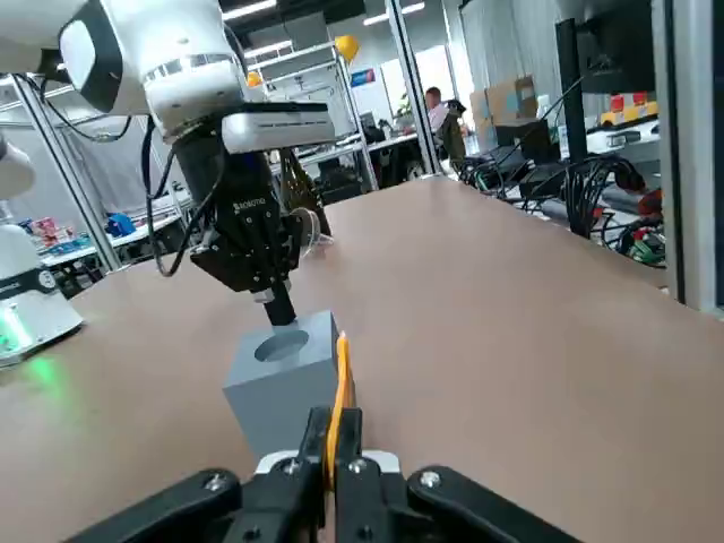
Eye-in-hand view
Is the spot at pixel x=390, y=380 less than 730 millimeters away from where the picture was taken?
yes
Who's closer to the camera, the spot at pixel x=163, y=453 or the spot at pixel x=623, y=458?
the spot at pixel x=623, y=458
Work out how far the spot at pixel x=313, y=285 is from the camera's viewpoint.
756 millimeters
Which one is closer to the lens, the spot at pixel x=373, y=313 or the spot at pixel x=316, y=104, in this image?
the spot at pixel x=316, y=104
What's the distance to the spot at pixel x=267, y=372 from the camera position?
337 millimeters
